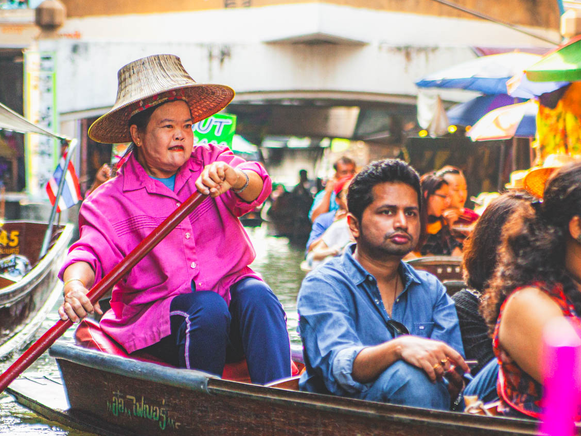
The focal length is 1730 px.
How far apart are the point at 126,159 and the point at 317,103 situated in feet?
84.4

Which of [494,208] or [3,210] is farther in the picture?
[3,210]

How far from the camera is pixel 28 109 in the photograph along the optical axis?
27.4 meters

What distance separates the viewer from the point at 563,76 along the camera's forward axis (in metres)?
10.2

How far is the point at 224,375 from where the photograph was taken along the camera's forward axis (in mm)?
7555

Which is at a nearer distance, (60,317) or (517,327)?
(517,327)

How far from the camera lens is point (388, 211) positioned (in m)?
5.94

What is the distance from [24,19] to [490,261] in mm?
26634

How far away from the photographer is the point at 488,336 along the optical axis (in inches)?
260

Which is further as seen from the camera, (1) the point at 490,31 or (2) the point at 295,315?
(1) the point at 490,31

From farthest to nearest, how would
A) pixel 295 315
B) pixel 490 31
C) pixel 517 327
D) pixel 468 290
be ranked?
pixel 490 31
pixel 295 315
pixel 468 290
pixel 517 327

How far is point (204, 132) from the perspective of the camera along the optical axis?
1651 cm

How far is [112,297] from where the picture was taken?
7.92m

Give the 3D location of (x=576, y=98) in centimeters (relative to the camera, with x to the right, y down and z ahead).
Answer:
(197, -82, 1195)

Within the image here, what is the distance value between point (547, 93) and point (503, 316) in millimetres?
7489

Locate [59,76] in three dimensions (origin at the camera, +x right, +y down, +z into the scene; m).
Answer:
(-3.54, -2.17, 26.53)

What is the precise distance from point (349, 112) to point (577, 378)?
36.9m

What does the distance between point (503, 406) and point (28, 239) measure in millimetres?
14904

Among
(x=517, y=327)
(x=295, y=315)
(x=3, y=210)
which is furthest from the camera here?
(x=3, y=210)

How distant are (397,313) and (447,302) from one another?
30 cm

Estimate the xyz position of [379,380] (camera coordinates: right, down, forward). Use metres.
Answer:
(0.28, 0.52, 5.57)

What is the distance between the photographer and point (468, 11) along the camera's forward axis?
63.8 feet

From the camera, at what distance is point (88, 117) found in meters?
28.5
